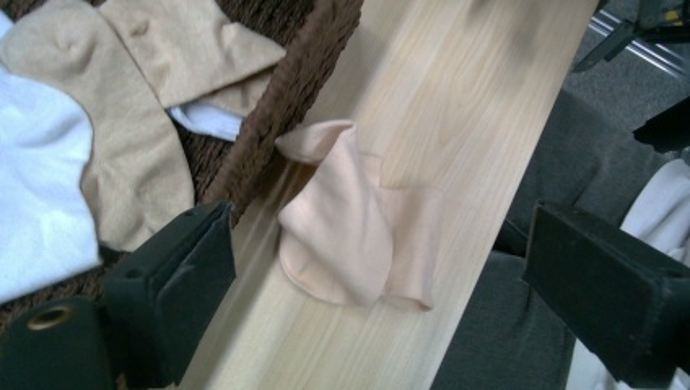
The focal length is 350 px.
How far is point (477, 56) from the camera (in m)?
0.290
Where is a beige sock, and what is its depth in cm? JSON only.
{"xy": [61, 47], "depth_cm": 20.4}
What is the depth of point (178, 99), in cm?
22.4
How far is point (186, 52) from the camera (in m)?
0.223
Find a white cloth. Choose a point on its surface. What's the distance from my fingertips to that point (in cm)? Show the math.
Where the fingertips would meet: pixel (375, 218), depth ~ 11.4 cm
White cloth: pixel (49, 246), depth ~ 20.6 cm
Forward = object depth - fingertip depth = 20.6 - 11.4 = 9.2 cm
Right of the fingertips ~ -18.3 cm
Down from the fingertips ~ 2.3 cm
Straight-line distance = sqrt(forward**2 + right**2 + down**2) = sqrt(9.2**2 + (-18.3)**2 + 2.3**2) = 20.6 cm
